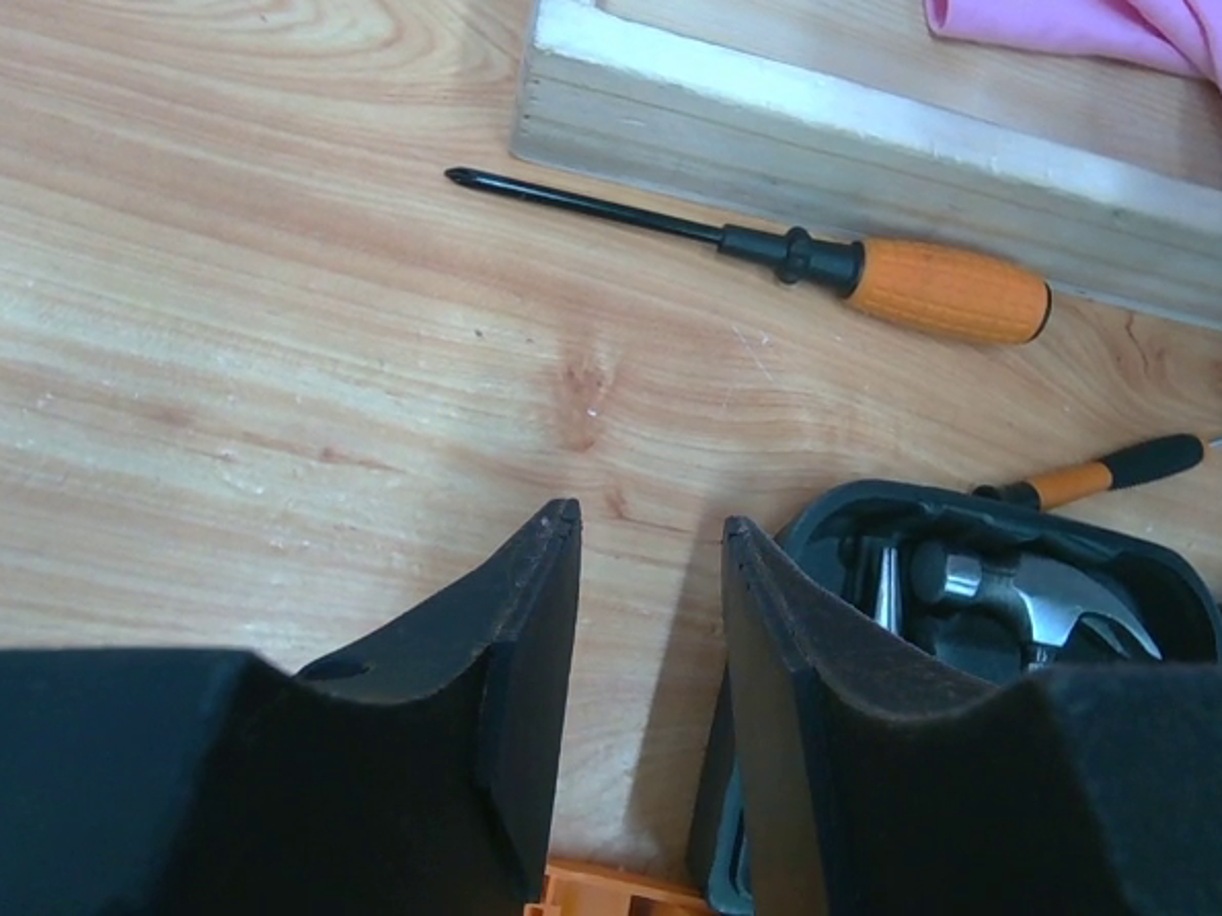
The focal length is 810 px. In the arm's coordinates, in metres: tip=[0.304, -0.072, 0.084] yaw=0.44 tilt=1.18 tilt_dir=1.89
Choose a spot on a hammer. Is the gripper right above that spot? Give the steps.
Hammer: at (1032, 596)
Where the gripper would land: (578, 570)
Offset right in the image ~ 0.124 m
Offset up in the image ~ -0.003 m
Image right, in the arm's axes = (cos(yaw), sin(yaw)) = (cos(0.44), sin(0.44)) = (0.905, 0.426)
Image up, in the arm's axes = (-sin(yaw), cos(yaw)) = (-0.426, 0.905)
Move = offset right * image right + offset up * image up = 0.124 * (0.905, 0.426) + (-0.003) * (-0.426, 0.905) = (0.113, 0.050) m
New position = tip + move = (0.304, -0.072) + (0.113, 0.050) = (0.417, -0.022) m
Length of the move = sqrt(0.113**2 + 0.050**2) = 0.124 m
Lined up (within 0.02 m)? 0.124 >= 0.02, so no
